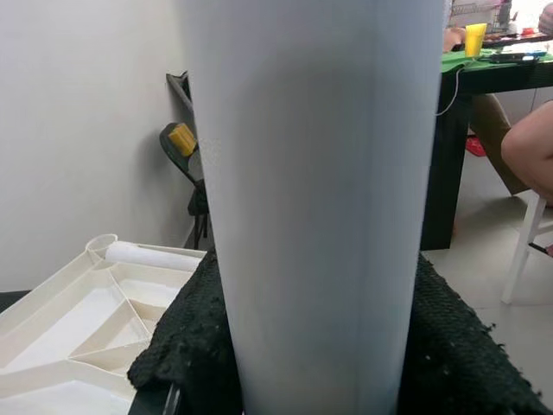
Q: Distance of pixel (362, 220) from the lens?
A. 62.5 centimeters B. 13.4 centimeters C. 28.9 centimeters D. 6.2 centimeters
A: D
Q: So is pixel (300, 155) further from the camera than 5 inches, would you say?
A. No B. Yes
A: A
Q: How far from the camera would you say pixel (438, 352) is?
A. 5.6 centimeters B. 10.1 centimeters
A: A
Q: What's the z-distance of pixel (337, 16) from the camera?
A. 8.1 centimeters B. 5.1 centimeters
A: B
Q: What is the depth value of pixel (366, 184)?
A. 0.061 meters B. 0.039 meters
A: A
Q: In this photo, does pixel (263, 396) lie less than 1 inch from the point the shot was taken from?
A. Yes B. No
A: B
